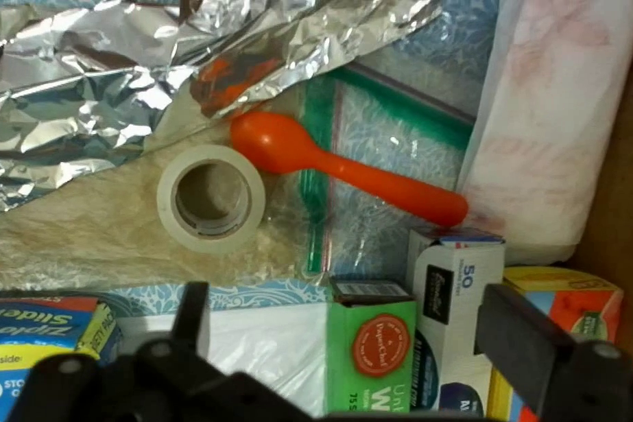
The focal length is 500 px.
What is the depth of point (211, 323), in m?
0.334
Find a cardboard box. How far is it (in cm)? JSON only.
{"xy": [571, 296], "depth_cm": 28.2}
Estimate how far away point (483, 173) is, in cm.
30.8
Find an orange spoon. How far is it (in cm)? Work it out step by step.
Position in the image: (269, 138)
Opposite edges: (231, 129), (466, 203)
Apparent span = sqrt((466 - 231)**2 + (203 - 129)**2) = 246 px
True span ~ 15.6 cm
Depth = focal length * true span / apparent span = 500 * 15.6 / 246 = 31.7 cm
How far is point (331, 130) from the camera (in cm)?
31.3
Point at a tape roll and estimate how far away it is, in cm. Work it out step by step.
Position in the image: (215, 235)
Opposite edges: (157, 199), (265, 199)
Apparent span = 265 - 157 = 108 px
True span ~ 5.8 cm
Depth = focal length * true span / apparent span = 500 * 5.8 / 108 = 26.9 cm
